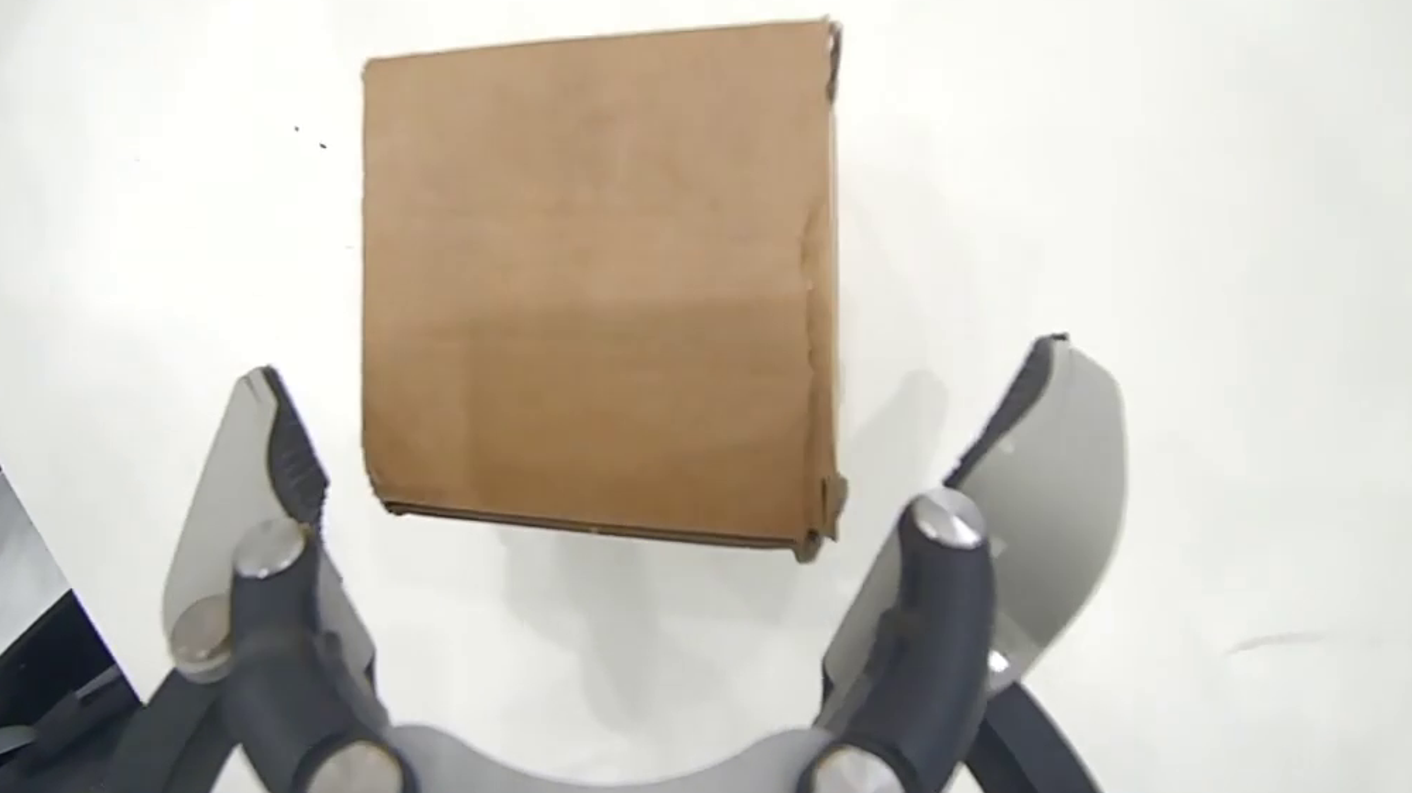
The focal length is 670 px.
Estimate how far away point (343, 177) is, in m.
0.21
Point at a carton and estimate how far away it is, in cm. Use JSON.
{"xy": [596, 284], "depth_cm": 10.8}
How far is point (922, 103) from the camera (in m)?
0.18
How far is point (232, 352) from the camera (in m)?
0.22
